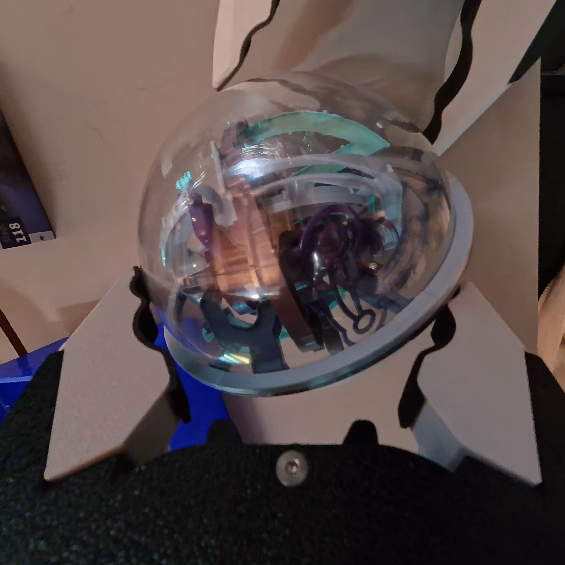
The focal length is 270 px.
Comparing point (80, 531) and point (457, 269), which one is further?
point (457, 269)

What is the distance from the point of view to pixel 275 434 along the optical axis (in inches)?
12.58

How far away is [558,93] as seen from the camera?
0.837 ft

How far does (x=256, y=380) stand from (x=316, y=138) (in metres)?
0.095

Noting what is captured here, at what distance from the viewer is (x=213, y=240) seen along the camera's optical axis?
101 millimetres

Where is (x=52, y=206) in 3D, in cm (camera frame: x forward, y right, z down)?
(28.8, -23.6, -7.8)

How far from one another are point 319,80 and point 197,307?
0.115 meters

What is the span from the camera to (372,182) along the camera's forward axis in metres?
0.102

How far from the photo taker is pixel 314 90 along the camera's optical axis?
0.116m

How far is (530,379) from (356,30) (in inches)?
8.78

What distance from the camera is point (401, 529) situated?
4.2 cm

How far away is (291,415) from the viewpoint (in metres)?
0.303

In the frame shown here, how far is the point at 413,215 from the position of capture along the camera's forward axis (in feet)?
0.333

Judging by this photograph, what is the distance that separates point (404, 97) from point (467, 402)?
20.1 cm

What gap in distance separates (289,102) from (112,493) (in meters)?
0.134

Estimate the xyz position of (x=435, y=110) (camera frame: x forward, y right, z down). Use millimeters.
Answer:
(134, 79, -88)

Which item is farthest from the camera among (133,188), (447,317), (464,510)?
(133,188)

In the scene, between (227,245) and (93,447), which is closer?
(93,447)

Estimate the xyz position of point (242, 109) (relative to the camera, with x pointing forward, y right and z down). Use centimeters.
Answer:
(11.4, -1.6, -7.3)

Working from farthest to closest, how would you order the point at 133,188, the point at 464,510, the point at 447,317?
the point at 133,188 → the point at 447,317 → the point at 464,510

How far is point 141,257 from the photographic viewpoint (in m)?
0.121

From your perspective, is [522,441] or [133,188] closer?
[522,441]

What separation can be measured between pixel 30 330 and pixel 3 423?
40.0 centimetres
